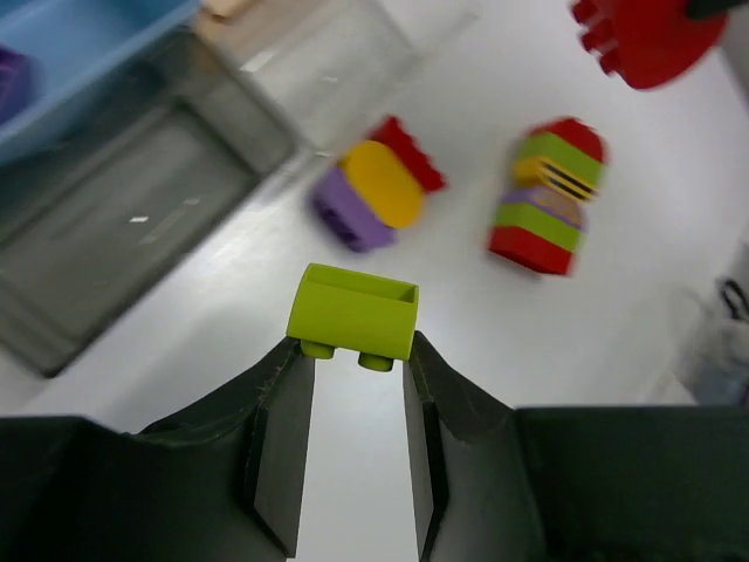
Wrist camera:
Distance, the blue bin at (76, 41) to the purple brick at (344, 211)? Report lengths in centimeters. 17.5cm
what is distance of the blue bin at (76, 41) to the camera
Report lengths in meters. 0.252m
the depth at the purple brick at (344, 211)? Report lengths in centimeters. 28.6cm
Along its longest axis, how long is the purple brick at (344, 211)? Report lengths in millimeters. 53mm
